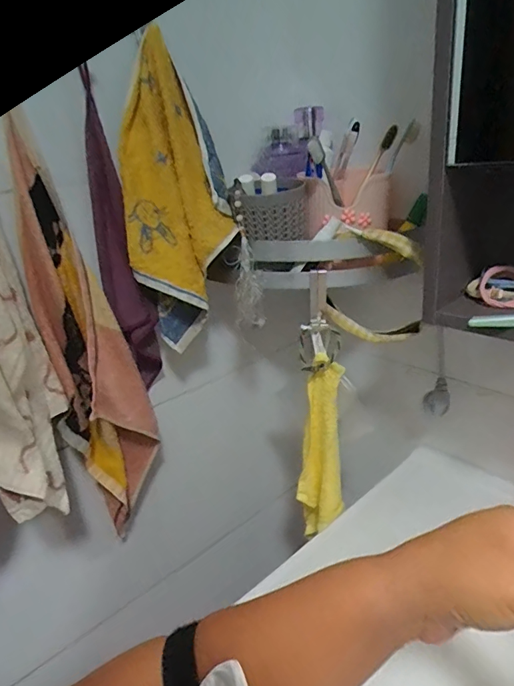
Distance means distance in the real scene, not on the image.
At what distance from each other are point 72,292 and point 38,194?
0.351 ft

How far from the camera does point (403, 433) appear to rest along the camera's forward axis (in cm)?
70.8

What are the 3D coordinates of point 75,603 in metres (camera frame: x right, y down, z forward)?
(-0.257, 0.368, 0.647)

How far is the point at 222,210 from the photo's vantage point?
519 millimetres

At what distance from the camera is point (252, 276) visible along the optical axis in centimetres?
54.7

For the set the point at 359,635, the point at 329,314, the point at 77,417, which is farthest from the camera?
the point at 329,314

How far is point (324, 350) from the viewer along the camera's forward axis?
0.573m

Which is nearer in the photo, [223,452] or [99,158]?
[99,158]

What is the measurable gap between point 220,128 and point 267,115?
0.326 feet

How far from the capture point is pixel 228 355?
0.697 m

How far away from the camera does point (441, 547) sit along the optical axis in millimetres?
256

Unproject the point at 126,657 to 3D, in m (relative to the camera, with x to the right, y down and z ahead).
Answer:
(-0.083, 0.199, 0.289)

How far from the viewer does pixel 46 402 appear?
1.609 ft

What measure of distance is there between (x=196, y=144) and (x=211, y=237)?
10.3 cm

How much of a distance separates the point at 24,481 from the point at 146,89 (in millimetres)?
403

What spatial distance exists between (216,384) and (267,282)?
22.7 cm

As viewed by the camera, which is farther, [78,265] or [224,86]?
[224,86]

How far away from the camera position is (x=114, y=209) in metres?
0.489

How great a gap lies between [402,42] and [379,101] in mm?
80

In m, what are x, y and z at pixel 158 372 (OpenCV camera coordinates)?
(-0.133, 0.040, 0.618)

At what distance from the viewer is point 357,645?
0.259 m

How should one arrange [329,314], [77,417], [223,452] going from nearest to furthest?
[77,417], [329,314], [223,452]

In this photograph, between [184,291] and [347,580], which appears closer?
[347,580]
